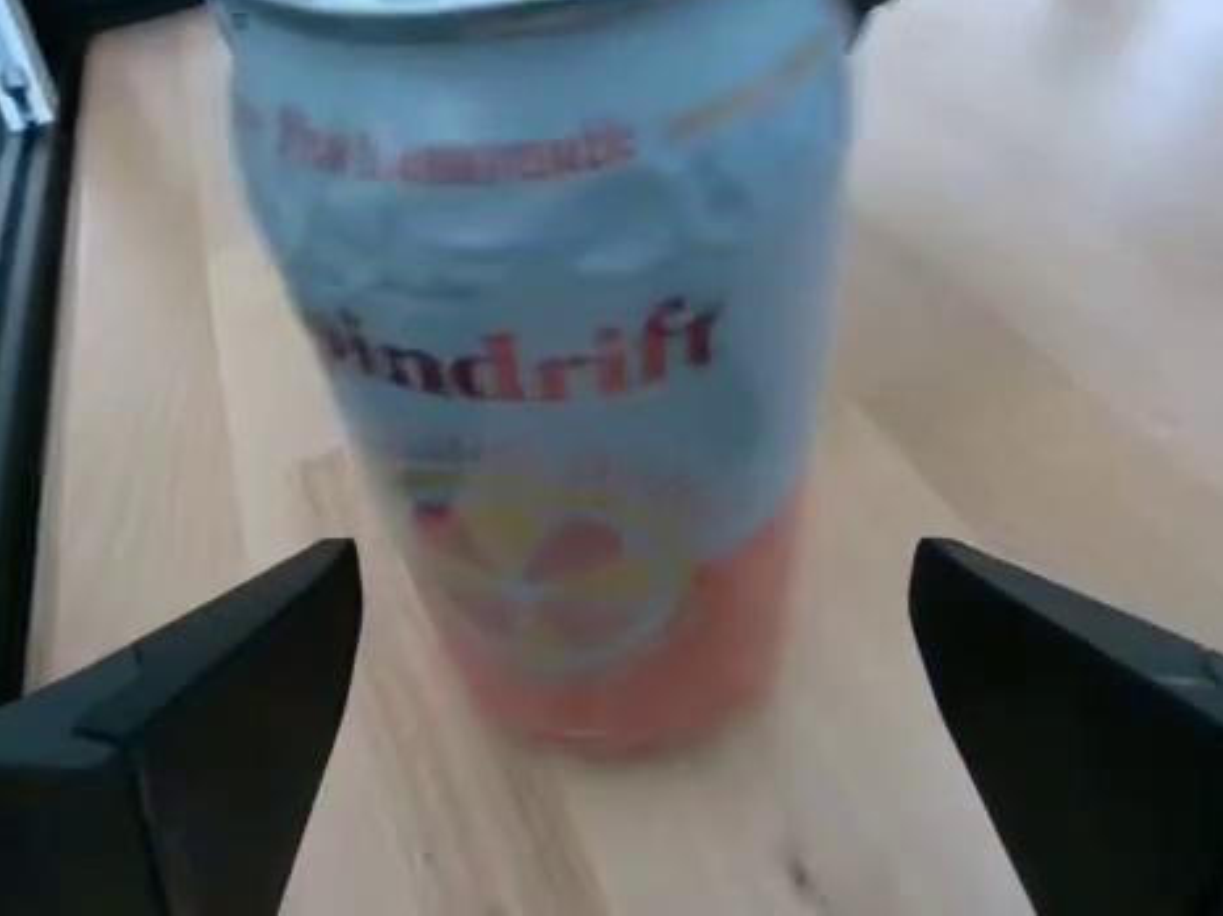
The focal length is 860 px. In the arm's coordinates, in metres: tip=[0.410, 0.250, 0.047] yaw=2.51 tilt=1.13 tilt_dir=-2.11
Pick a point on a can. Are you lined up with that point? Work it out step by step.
Can: at (552, 366)
Going straight down, the gripper lands at: (641, 582)
Error right in the image ≈ -0.004 m
Error up in the image ≈ -0.002 m
Image right, in the arm's axes = (cos(yaw), sin(yaw)) = (cos(2.51), sin(2.51)) = (-0.807, 0.590)
Image up, in the arm's axes = (-sin(yaw), cos(yaw)) = (-0.590, -0.807)
Move = error right × image right + error up × image up = -0.004 × (-0.807, 0.590) + (-0.002) × (-0.590, -0.807) = (0.004, -0.001) m
New position = tip + move = (0.410, 0.250) + (0.004, -0.001) = (0.414, 0.249) m
Length of the move = √(0.004² + (-0.001)²) = 0.004 m
Lined up (within 0.02 m)? 0.004 < 0.02, so yes
